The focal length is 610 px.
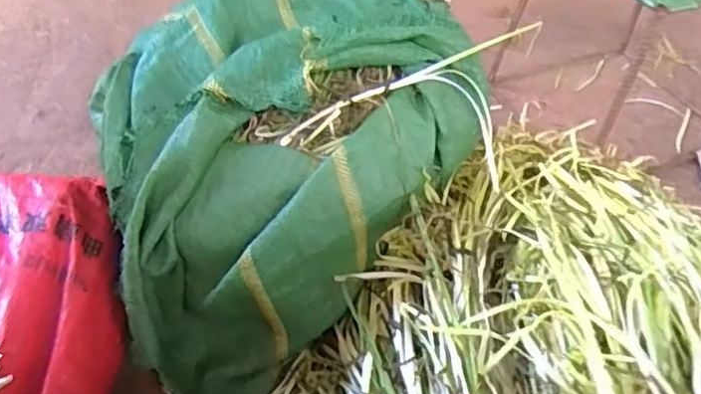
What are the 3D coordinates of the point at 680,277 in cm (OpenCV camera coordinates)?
(28.7, 6.9, 58.5)

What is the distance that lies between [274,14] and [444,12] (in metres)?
0.217

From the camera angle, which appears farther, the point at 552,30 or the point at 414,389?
the point at 552,30

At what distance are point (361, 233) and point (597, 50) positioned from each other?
84.2cm

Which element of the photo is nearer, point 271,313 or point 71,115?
point 271,313

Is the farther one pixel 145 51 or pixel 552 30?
pixel 552 30

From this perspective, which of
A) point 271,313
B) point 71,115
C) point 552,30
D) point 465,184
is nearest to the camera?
point 271,313

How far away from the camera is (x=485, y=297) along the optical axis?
617mm

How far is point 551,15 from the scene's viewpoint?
137.0cm

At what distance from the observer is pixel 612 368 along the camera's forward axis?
49.8 centimetres

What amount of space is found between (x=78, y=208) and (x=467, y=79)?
0.486m

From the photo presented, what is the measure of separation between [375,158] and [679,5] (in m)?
0.466

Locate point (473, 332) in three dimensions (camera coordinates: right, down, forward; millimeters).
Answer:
(110, 124, 587)

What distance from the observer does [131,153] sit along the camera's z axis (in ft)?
2.180

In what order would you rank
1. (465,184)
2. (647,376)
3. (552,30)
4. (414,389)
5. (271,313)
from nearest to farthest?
(647,376), (414,389), (271,313), (465,184), (552,30)

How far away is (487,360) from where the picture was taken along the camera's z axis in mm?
564

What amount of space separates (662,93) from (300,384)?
0.887m

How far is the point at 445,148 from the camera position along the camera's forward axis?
72.0 centimetres

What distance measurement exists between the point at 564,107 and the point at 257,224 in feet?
2.510

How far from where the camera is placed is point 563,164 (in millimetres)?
742

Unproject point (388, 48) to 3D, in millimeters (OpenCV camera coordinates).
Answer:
(42, -170, 697)

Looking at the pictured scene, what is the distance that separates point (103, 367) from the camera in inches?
25.31

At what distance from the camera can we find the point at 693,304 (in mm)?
563
